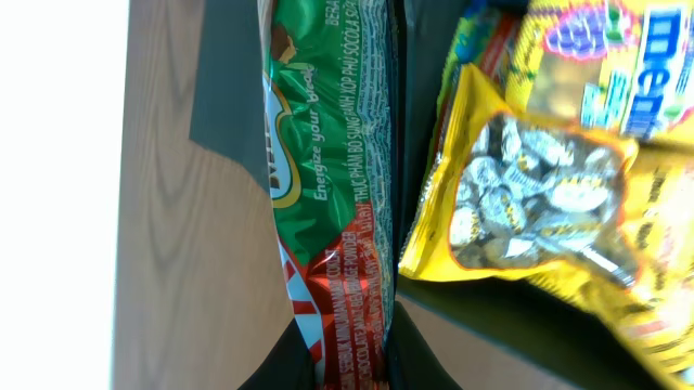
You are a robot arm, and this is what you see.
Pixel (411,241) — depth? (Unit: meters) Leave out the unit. 0.178
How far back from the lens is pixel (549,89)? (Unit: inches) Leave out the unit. 5.2
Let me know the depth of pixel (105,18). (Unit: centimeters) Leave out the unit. 37.1
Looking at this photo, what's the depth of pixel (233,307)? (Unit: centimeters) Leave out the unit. 36.0
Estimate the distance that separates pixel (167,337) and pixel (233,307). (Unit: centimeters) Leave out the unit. 14.2
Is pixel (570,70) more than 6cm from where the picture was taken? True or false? True.
